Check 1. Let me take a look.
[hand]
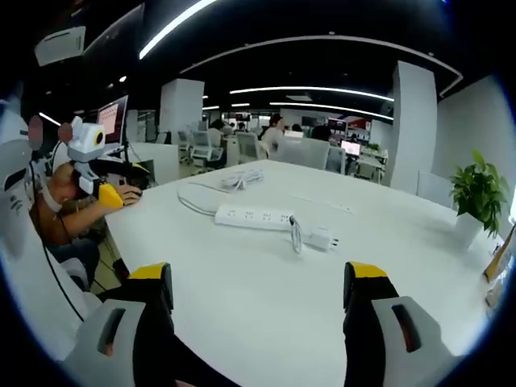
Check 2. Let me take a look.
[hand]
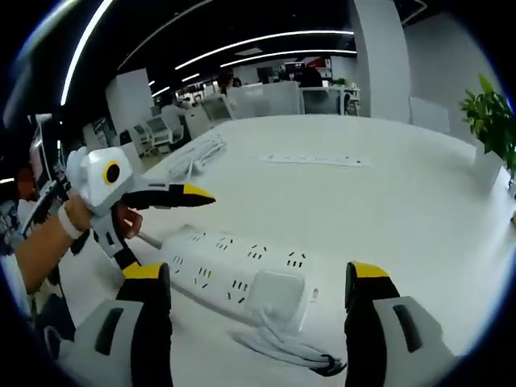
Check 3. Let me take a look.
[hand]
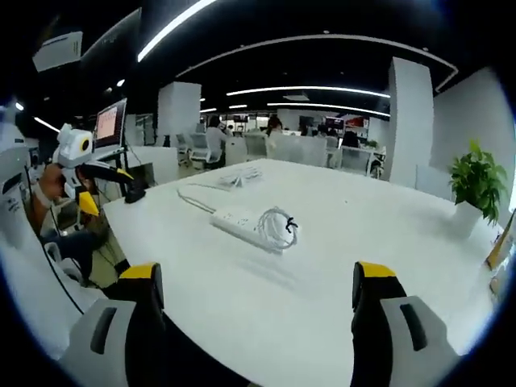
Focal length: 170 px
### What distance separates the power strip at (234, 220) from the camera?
roughly 388 mm

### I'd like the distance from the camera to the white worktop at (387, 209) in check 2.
roughly 223 mm

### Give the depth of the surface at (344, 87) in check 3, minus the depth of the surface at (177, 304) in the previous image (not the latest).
3579 mm

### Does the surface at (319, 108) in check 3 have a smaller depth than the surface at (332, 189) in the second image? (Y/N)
N

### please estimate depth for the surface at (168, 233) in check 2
roughly 268 mm

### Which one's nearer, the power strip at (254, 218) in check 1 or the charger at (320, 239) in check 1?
the charger

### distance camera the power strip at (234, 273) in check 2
roughly 165 mm

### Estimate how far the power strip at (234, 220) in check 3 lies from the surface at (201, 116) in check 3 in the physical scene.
roughly 5598 mm

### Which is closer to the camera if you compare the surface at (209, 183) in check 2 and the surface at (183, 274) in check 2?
the surface at (183, 274) in check 2

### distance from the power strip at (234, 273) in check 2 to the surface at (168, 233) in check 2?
roughly 168 mm

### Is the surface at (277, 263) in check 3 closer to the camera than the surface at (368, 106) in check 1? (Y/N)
Y

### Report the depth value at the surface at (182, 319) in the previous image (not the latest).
roughly 146 mm

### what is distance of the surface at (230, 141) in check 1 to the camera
roughly 3283 mm

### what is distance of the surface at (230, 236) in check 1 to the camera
roughly 385 mm

